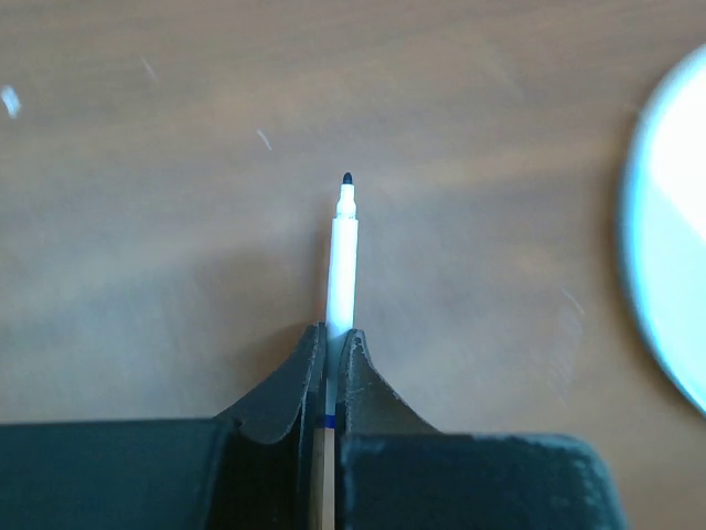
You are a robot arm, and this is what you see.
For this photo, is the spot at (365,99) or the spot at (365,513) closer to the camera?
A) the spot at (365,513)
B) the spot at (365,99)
A) the spot at (365,513)
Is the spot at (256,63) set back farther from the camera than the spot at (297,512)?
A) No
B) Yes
B) Yes
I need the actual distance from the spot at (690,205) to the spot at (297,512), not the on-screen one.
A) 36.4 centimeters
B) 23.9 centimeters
B) 23.9 centimeters
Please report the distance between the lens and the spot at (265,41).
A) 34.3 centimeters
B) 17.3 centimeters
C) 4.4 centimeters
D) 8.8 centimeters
B) 17.3 centimeters
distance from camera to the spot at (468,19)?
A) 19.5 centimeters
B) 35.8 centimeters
A) 19.5 centimeters
